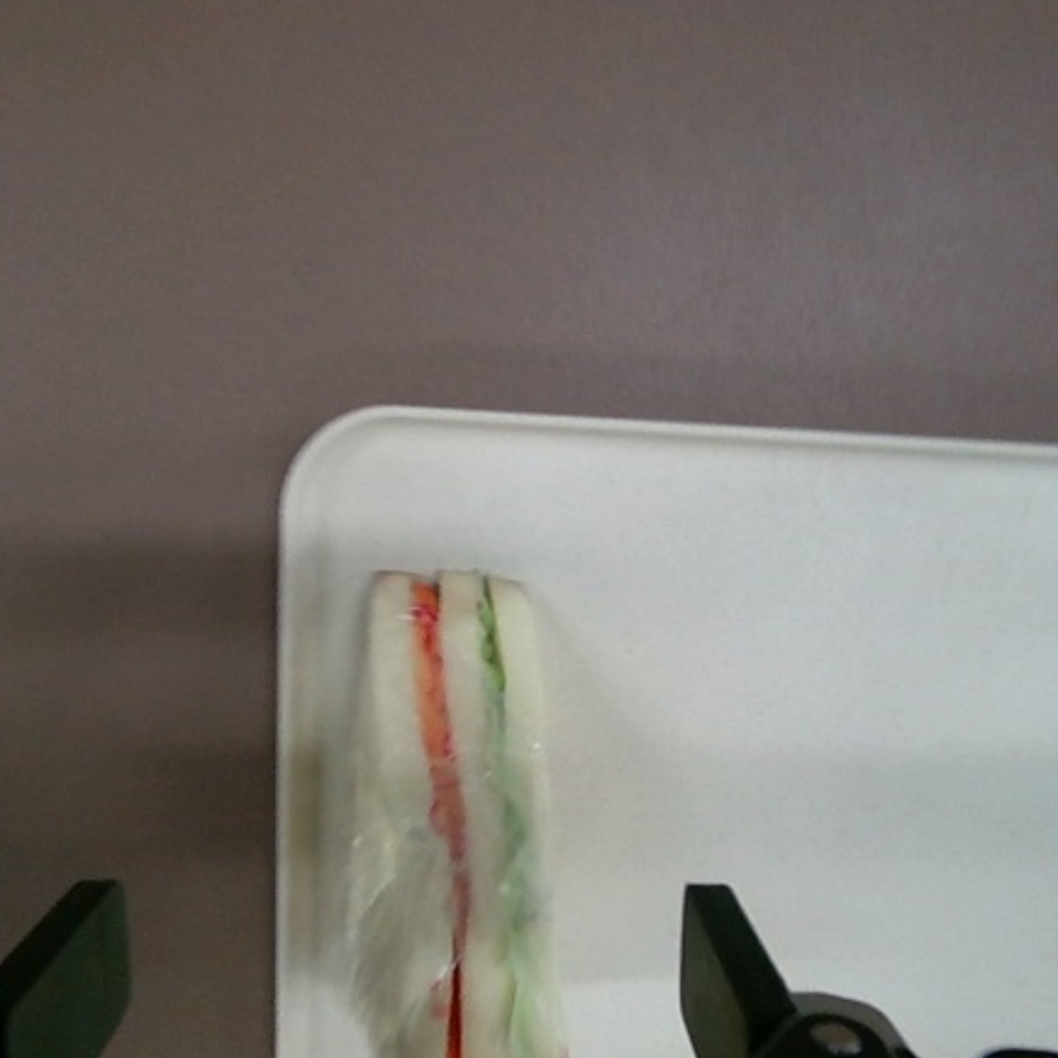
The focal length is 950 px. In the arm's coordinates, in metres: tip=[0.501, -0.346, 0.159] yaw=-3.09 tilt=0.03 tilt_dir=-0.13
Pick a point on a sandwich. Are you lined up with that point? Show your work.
Sandwich: at (459, 839)
Going straight down, the gripper lands at: (448, 717)
Offset right in the picture ≈ 0.004 m
Offset up in the picture ≈ -0.027 m
Picture right, in the arm's axes = (cos(yaw), sin(yaw)) = (cos(-3.09), sin(-3.09)) = (-0.999, -0.052)
Picture up, in the arm's axes = (-sin(yaw), cos(yaw)) = (0.052, -0.999)
Move = offset right × picture right + offset up × picture up = 0.004 × (-0.999, -0.052) + (-0.027) × (0.052, -0.999) = (-0.005, 0.027) m
New position = tip + move = (0.501, -0.346) + (-0.005, 0.027) = (0.496, -0.319) m
Distance to move = √((-0.005)² + 0.027²) = 0.027 m
Lined up (within 0.02 m)? 0.027 ≥ 0.02, so no
